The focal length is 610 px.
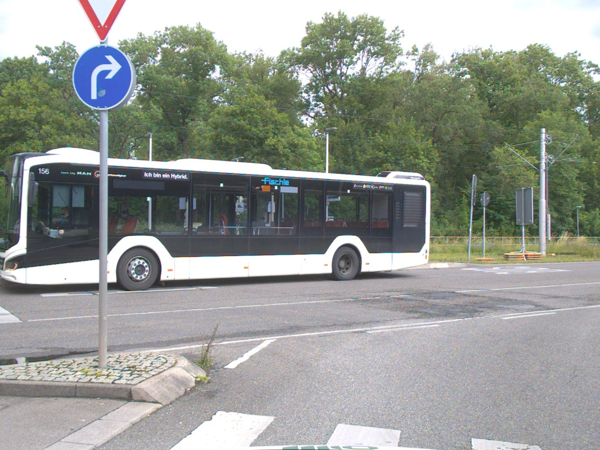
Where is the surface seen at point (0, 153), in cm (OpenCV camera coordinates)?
(-2607, -597, 5270)

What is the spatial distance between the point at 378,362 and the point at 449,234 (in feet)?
156

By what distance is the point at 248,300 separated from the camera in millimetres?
12341

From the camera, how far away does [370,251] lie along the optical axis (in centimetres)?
1750

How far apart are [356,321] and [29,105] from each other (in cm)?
5149

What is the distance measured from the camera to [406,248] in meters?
18.3

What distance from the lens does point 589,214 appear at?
2426 inches

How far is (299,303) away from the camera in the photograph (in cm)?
1199

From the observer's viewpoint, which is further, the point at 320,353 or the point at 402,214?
the point at 402,214

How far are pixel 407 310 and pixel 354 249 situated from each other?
6177 millimetres

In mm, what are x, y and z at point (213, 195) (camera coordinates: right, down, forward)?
(-2487, -814, 17374)

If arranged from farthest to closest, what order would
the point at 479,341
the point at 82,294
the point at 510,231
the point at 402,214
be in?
the point at 510,231 → the point at 402,214 → the point at 82,294 → the point at 479,341

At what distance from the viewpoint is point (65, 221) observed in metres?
13.4

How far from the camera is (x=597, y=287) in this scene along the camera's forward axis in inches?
639

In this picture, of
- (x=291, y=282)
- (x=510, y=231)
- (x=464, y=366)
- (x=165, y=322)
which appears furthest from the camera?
(x=510, y=231)

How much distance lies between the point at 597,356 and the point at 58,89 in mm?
60747

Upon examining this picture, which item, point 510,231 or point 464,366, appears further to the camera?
point 510,231

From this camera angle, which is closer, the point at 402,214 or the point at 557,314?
the point at 557,314

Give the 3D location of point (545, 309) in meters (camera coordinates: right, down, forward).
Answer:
(4.67, 1.53, 11.55)

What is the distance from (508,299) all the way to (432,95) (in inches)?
2084

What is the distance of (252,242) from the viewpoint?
15394 millimetres

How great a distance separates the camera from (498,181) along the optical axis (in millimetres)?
57519

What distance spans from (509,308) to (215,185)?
7.37 metres
